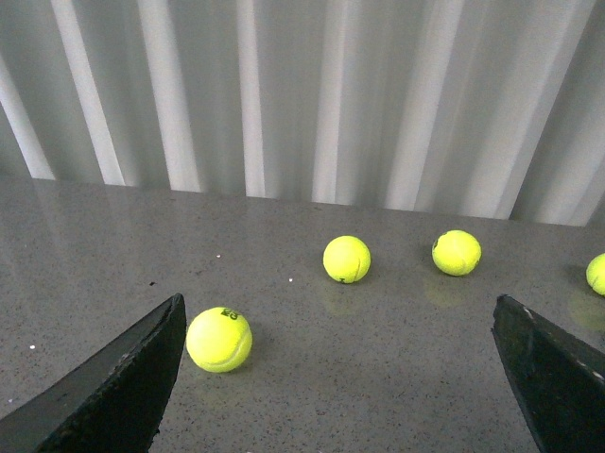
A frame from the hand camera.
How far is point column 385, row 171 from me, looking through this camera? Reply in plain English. From the viewpoint of this photo, point column 385, row 171 is 73.0 cm away.
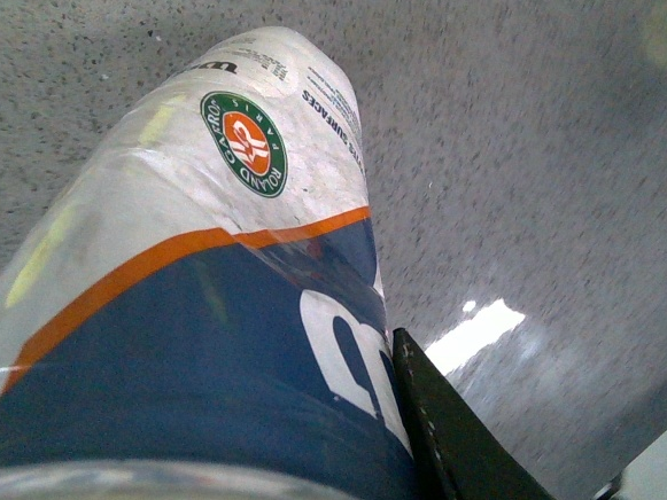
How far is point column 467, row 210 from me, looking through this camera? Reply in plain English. From the viewpoint of this photo, point column 467, row 210 is 28.3 cm away.
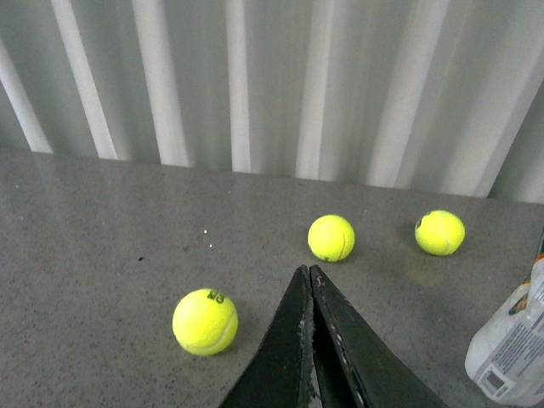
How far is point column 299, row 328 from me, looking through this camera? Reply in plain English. From the viewpoint of this photo, point column 299, row 328 is 7.2 cm away.
